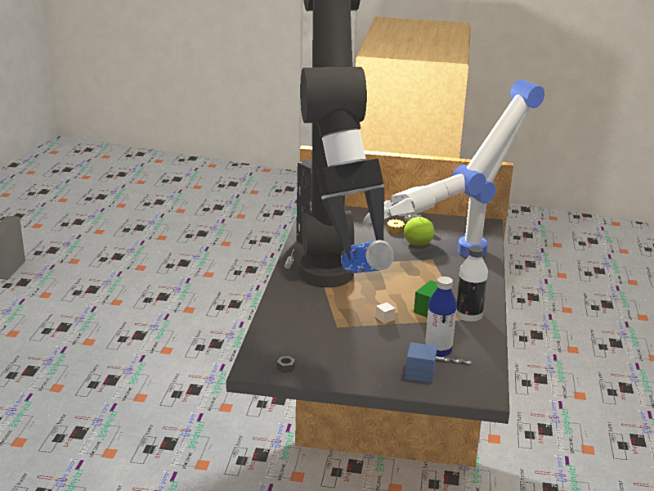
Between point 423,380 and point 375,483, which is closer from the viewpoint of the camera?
point 423,380

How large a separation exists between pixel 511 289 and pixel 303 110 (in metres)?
2.38

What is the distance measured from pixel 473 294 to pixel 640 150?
2.70 metres

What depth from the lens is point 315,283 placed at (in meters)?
2.17

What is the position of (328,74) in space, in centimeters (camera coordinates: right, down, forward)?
(0.2, -30.3, 168.3)

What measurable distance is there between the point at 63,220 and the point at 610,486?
271.4cm

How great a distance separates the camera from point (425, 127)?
319.7 centimetres

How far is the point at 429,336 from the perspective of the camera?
192.0 cm

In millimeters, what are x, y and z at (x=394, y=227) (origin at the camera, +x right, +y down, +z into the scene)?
(172, -47, 2423)

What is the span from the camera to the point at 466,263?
6.615 feet

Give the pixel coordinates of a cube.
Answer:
(421,362)

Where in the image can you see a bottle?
(441, 317)

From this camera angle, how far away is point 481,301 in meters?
2.04

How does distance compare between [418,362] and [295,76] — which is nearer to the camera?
[418,362]

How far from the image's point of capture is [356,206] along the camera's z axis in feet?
8.47

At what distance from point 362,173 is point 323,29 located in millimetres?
306

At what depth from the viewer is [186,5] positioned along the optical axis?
479.9 centimetres

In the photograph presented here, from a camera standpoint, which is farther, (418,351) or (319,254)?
(319,254)

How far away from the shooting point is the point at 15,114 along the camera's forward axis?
496.0 centimetres
